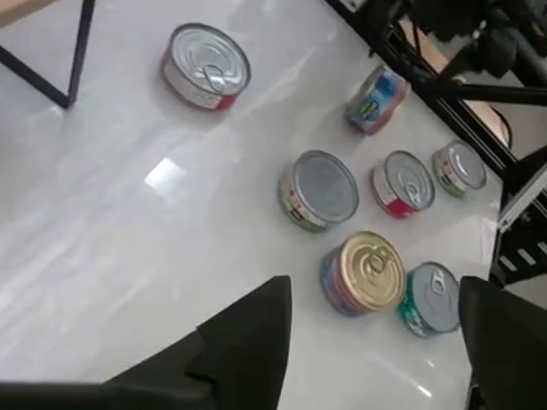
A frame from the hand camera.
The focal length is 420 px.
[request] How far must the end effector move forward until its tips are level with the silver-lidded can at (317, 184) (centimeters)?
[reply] Approximately 34.6 cm
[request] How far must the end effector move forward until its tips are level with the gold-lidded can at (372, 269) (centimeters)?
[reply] Approximately 30.6 cm
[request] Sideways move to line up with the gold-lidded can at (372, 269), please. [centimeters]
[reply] Right by 3.0 cm
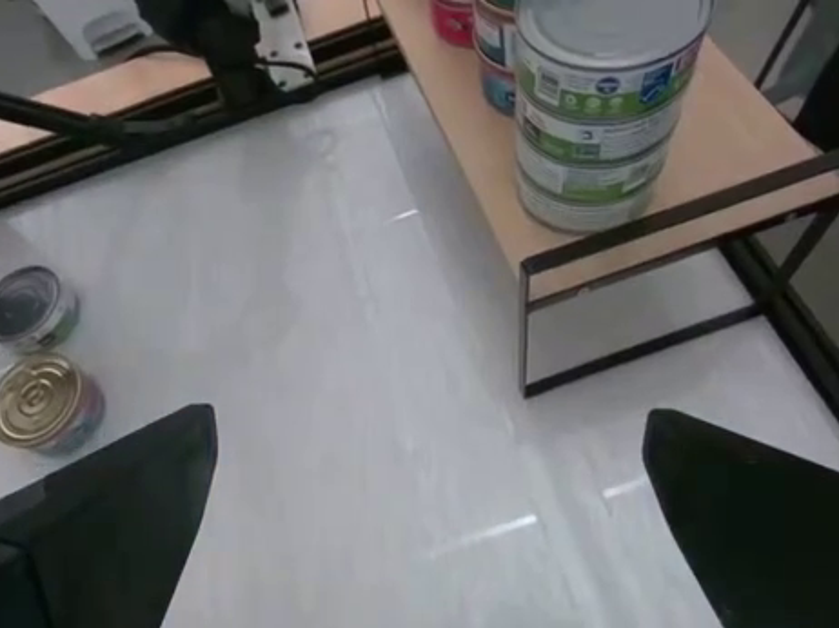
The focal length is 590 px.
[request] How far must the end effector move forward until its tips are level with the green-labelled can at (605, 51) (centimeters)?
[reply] Approximately 18.5 cm
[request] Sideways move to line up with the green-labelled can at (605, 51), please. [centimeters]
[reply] Right by 8.7 cm
